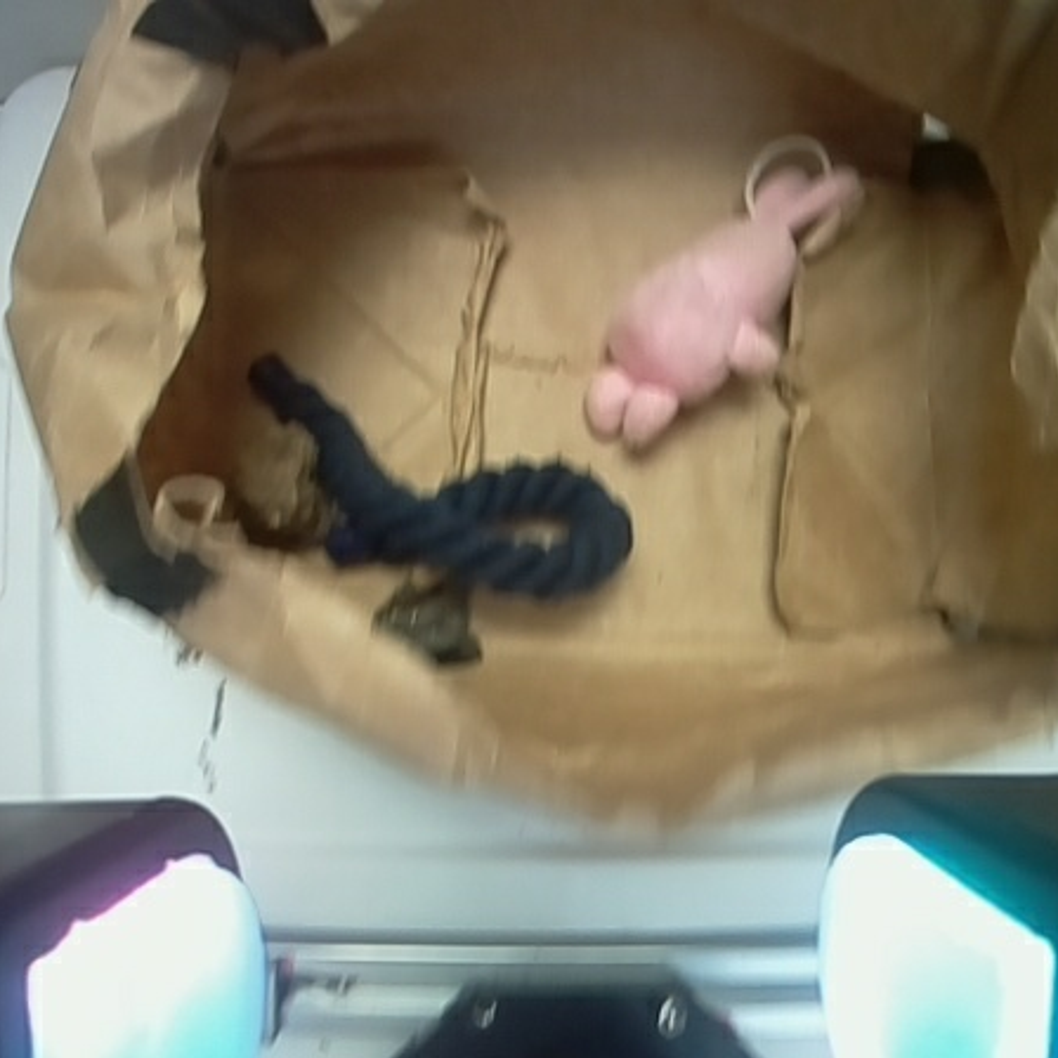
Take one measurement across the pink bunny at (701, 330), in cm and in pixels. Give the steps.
Real size ≈ 11.0 cm
Endpoints: (590, 423), (859, 199)
Size in the image = √((859 − 590)² + (423 − 199)²) = 350 px
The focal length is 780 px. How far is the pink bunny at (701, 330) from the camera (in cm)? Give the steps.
Depth = focal length × real size / size in the image = 780 × 11.0 / 350 = 24.5 cm
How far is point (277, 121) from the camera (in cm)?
24.6
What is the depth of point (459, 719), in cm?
13.0
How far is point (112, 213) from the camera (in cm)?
15.4
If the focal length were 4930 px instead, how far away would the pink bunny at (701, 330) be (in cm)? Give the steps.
Depth = focal length × real size / size in the image = 4930 × 11.0 / 350 = 154.9 cm
